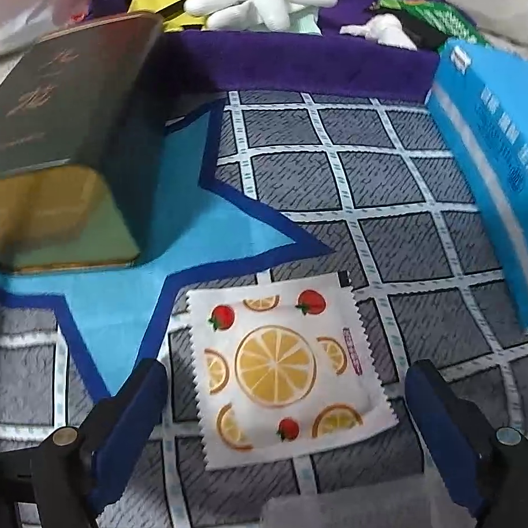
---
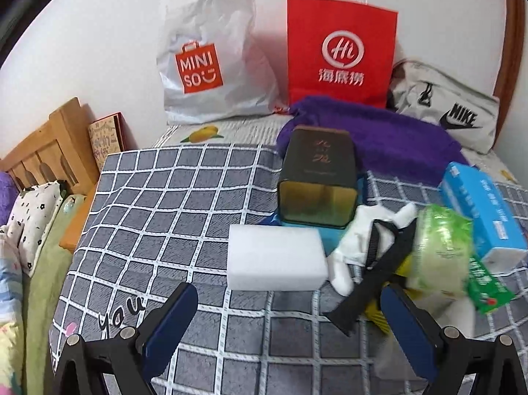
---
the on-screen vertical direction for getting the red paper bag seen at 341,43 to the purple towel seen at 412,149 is down
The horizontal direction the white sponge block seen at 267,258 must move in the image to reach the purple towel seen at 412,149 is right.
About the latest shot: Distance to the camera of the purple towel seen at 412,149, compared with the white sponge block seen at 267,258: farther.
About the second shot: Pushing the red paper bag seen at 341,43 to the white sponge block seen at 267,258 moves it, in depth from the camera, closer
